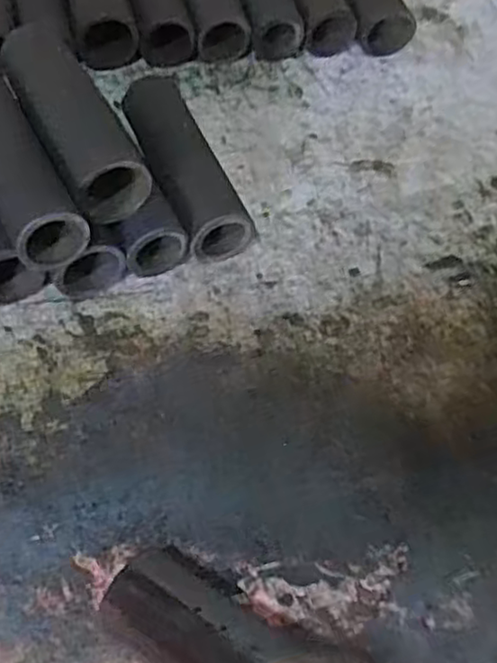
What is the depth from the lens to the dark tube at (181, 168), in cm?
57.2
